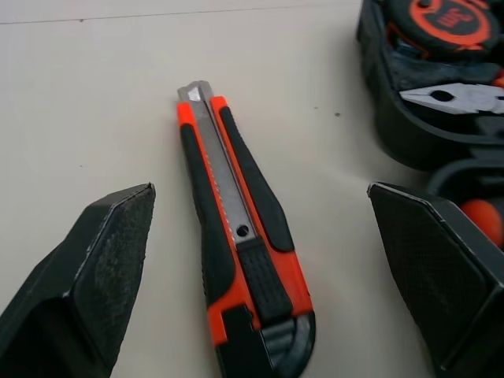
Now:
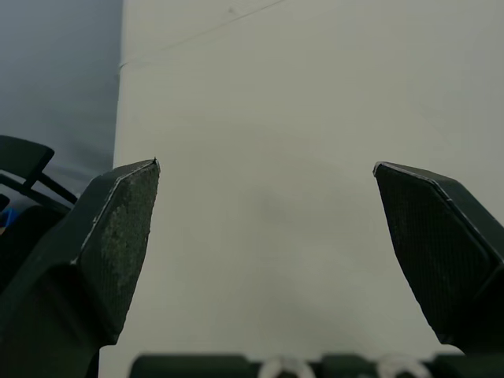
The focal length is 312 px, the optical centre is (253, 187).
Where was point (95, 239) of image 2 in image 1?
on the gripper
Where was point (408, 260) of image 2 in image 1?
on the gripper
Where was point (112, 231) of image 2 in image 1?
on the gripper
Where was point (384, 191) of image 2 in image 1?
on the gripper
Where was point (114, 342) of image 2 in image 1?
on the gripper
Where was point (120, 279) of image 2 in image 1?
on the gripper
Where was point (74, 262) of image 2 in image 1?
on the gripper
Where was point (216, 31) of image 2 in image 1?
out of view
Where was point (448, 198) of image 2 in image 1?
on the gripper
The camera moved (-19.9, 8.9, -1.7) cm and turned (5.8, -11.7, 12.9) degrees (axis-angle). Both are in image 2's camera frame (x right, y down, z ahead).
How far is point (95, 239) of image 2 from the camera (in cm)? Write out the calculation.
Match in image 1: it moves with the camera, so can't triangulate
Depth by eye: about 5.8 cm
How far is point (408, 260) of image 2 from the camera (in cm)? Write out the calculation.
Match in image 1: it moves with the camera, so can't triangulate
Depth by eye: about 8.0 cm
